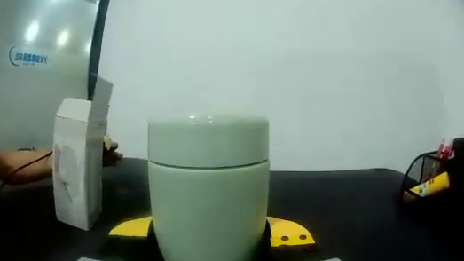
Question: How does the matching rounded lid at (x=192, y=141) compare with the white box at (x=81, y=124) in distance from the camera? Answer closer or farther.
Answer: Closer.

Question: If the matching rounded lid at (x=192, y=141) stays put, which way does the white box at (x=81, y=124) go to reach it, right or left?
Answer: Right.

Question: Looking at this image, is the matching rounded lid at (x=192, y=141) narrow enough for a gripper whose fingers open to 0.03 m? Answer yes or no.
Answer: Yes.

